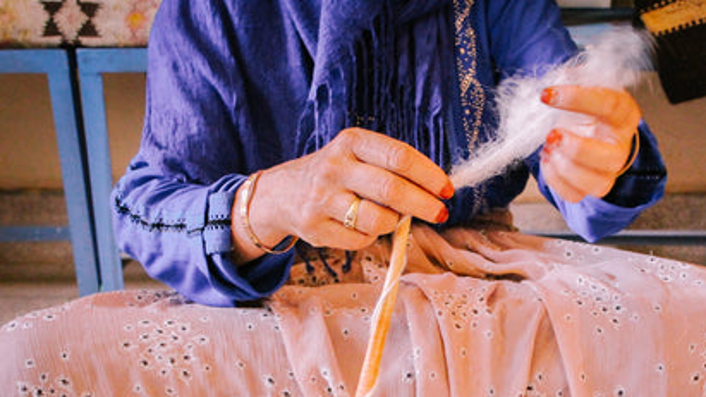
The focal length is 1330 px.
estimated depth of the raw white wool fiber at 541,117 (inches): 43.6
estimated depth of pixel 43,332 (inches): 43.7
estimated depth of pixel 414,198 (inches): 38.8
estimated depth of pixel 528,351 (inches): 45.1
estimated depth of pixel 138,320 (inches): 45.0
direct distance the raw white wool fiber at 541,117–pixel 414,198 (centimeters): 18.0
